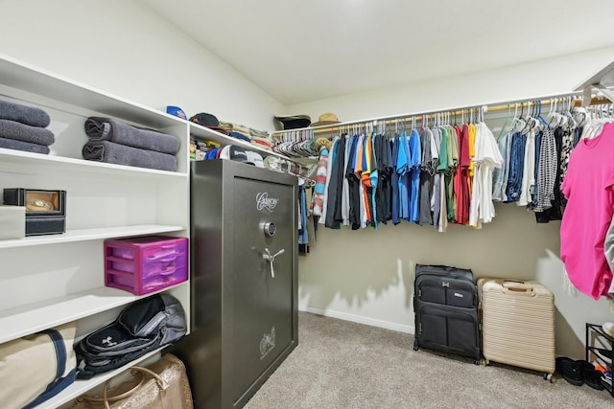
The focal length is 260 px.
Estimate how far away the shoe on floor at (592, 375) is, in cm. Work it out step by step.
Edges: (576, 361), (604, 388)
True span ≈ 26.7 cm
Apparent span = √((604 - 576)² + (388 - 361)²) = 39 px
Distance from the camera = focal length × true span / apparent span = 260 × 26.7 / 39 = 178.0 cm
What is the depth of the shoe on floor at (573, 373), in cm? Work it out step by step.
Edges: (555, 367), (592, 367)
True span ≈ 25.8 cm
Apparent span = 592 - 555 = 37 px
Distance from the camera = focal length × true span / apparent span = 260 × 25.8 / 37 = 181.3 cm
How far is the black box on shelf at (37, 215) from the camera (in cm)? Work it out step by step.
Edges: (2, 204), (66, 204)
True span ≈ 25.5 cm
Apparent span = 66 - 2 = 64 px
Distance from the camera = focal length × true span / apparent span = 260 × 25.5 / 64 = 103.6 cm
